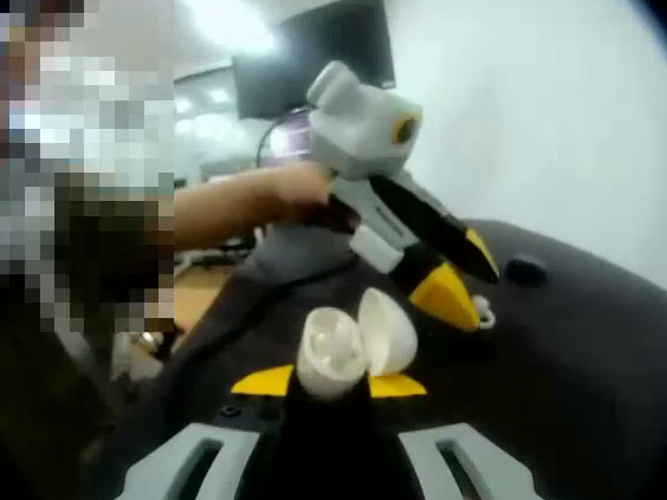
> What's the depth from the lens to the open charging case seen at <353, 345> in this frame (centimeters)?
10.0 cm.
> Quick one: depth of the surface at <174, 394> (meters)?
0.097 m.
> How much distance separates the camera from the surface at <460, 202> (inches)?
38.5 in.
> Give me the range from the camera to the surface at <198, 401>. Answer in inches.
3.8 in.
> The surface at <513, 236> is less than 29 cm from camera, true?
No.
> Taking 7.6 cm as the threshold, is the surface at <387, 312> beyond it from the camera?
Yes.
